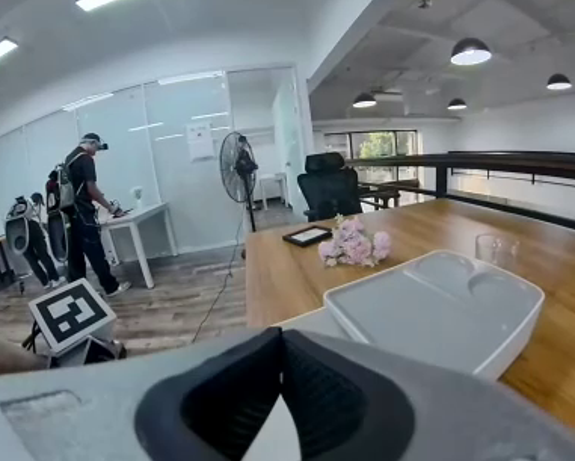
| the box near <441, 304> camera depth | 26 centimeters |
| straight-line distance the box near <441, 304> to point <261, 315> | 30 centimeters |
| distance camera to point <251, 73> | 275 centimeters |
| line length point <187, 41> to point <251, 73> | 101 centimeters |
| depth at point <187, 41> | 237 centimeters |
| point <293, 275>–point <452, 324> distance | 36 centimeters |
| far object point <261, 315> vs point <293, 275> | point <293, 275> |
| point <206, 21>-point <452, 324> closer to camera | point <452, 324> |
